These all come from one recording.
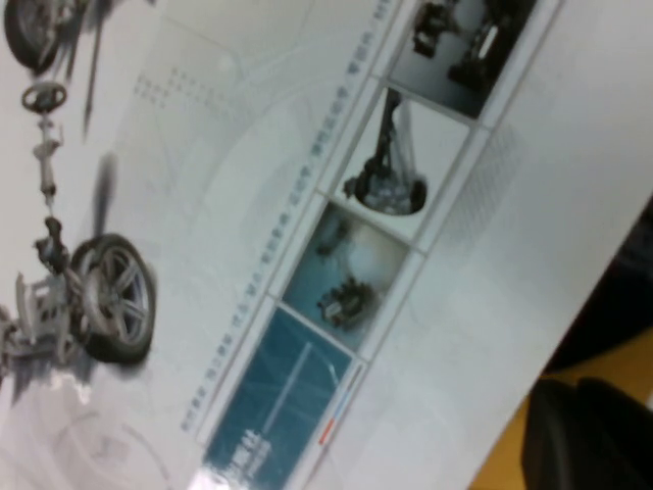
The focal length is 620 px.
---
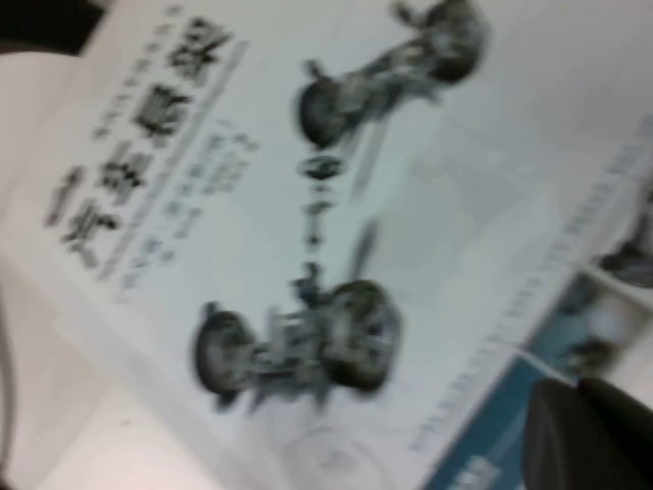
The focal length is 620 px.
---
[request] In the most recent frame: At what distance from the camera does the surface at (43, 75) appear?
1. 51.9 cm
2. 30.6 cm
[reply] 2. 30.6 cm
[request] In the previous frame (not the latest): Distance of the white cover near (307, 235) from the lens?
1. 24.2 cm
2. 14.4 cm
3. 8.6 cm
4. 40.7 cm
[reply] 2. 14.4 cm
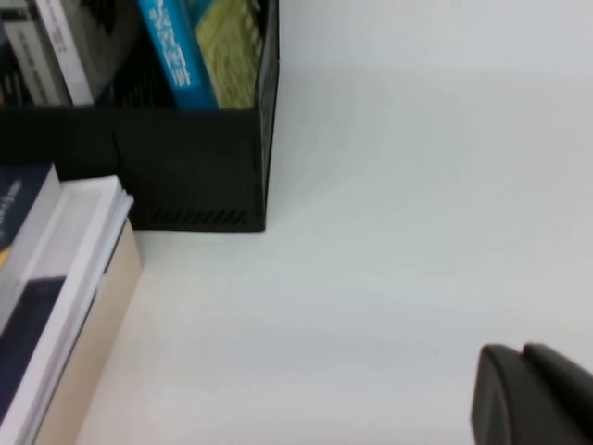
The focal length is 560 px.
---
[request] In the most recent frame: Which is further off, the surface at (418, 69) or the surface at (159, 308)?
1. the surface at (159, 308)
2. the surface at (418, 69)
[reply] 2. the surface at (418, 69)
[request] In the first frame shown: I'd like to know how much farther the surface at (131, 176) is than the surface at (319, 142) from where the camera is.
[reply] 2.2 cm.
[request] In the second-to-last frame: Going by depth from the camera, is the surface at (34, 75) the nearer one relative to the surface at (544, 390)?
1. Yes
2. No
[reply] 2. No
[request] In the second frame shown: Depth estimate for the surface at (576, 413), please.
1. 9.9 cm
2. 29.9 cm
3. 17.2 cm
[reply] 1. 9.9 cm
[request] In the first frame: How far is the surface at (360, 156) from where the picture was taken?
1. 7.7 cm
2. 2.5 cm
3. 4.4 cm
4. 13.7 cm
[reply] 4. 13.7 cm
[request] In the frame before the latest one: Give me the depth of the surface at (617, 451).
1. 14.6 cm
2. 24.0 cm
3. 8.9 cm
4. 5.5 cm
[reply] 3. 8.9 cm
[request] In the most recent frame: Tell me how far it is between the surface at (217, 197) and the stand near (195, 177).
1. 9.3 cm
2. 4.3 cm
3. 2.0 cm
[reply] 3. 2.0 cm
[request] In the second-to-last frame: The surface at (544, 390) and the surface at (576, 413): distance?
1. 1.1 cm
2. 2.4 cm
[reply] 1. 1.1 cm
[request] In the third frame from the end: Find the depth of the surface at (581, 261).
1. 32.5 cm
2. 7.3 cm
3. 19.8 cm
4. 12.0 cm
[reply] 4. 12.0 cm
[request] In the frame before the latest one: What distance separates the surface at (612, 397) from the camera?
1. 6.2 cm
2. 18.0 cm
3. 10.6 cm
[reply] 3. 10.6 cm
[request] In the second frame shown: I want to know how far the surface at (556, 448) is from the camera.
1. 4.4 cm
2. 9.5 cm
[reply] 2. 9.5 cm
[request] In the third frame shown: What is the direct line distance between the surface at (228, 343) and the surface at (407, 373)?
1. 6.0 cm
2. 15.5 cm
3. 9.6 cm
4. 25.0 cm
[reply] 3. 9.6 cm
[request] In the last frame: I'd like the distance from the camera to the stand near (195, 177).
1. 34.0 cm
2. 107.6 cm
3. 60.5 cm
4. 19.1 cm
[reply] 1. 34.0 cm
